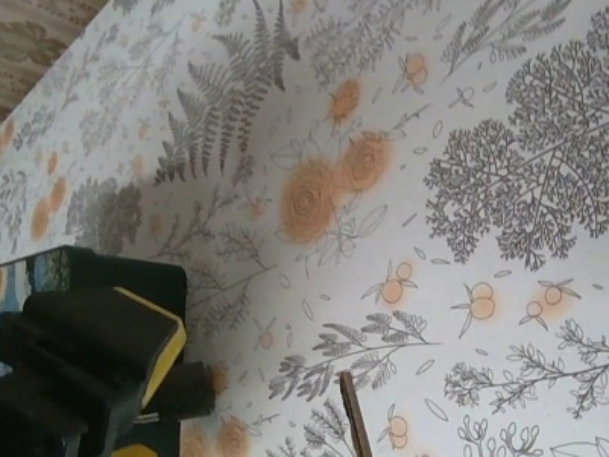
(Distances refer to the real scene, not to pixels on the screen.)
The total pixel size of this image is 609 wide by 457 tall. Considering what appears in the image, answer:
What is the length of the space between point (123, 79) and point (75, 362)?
0.334 m

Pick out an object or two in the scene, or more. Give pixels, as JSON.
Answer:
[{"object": "key", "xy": [356, 424]}]

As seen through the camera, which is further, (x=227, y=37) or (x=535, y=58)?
(x=227, y=37)

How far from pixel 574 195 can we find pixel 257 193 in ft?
0.625

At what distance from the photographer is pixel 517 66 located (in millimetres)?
241

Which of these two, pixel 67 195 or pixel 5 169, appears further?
pixel 5 169

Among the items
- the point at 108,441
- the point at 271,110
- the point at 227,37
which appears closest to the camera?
the point at 108,441

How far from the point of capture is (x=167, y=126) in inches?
17.44

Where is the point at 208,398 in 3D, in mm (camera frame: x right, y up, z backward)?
(-55, -99, -346)

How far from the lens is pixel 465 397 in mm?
231

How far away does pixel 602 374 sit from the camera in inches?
7.59

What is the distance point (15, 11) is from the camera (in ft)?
1.923

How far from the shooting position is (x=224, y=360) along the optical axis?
0.351 meters

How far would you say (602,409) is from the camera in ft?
0.625

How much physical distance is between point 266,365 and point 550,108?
194 millimetres

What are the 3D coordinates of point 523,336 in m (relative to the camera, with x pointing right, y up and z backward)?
(0.084, -0.041, -0.217)

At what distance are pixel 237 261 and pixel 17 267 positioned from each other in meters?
0.147

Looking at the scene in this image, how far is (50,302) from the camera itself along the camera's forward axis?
24.0cm
